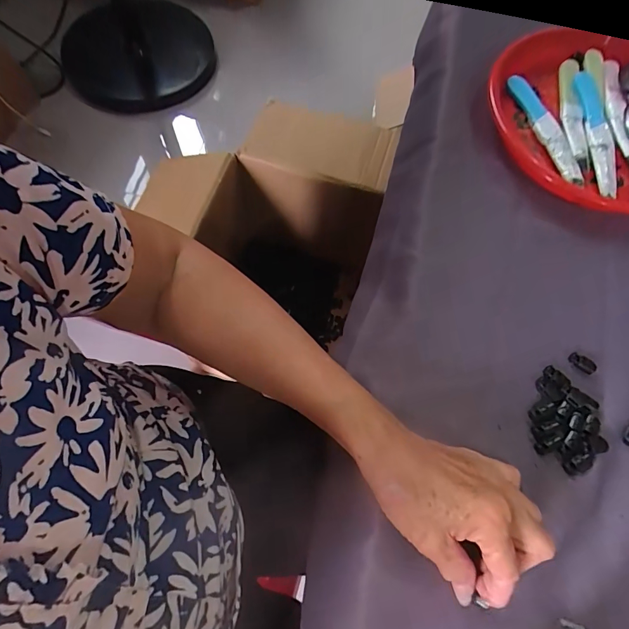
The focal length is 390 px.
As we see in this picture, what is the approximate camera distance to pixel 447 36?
1.697ft

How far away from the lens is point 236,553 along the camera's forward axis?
32.7cm

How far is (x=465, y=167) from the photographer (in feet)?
1.245

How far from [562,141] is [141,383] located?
1.621 ft

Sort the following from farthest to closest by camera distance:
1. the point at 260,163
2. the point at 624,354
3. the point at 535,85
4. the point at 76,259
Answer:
the point at 260,163
the point at 535,85
the point at 624,354
the point at 76,259

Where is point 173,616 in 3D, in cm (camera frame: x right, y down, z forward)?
(-9.5, 20.3, 26.1)

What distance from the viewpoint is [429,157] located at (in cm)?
42.2

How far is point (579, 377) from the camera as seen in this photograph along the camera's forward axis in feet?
1.081

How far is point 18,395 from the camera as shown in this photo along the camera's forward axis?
0.562ft

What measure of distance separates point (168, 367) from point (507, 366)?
0.343m

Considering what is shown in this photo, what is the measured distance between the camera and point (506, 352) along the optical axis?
33.6 centimetres

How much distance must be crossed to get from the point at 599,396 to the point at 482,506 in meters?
0.170

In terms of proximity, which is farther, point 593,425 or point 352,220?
point 352,220

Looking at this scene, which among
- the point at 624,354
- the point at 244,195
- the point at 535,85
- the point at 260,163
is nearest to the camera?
the point at 624,354

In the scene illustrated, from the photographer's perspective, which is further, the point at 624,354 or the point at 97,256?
the point at 624,354

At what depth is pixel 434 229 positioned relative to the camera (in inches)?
14.79

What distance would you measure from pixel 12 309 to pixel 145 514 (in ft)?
0.540

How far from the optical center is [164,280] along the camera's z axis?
11.12 inches

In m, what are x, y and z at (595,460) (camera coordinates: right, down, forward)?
(0.220, 0.114, 0.303)

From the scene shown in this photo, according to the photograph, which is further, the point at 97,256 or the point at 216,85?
the point at 216,85

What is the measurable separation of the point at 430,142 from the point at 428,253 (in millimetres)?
154

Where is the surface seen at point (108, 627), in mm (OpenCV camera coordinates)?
(-114, 173, 214)

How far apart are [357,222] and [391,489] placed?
0.623 metres
